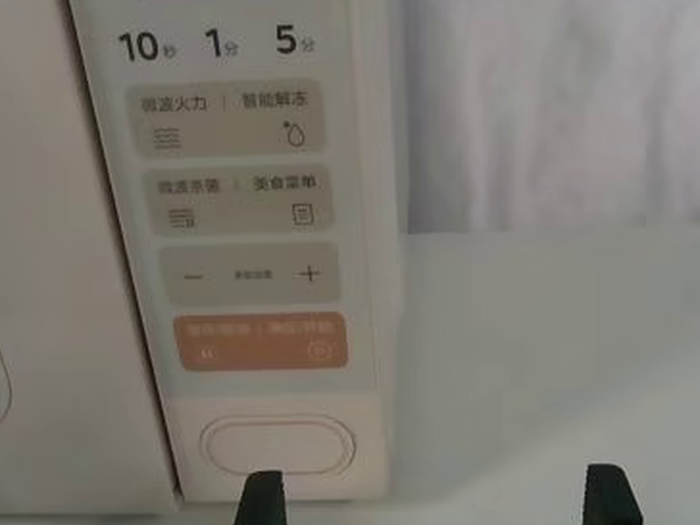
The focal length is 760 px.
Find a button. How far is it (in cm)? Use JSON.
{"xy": [281, 447], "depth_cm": 28.0}
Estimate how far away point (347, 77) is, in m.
0.22
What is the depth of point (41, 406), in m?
0.28
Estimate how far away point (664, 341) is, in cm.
40.3
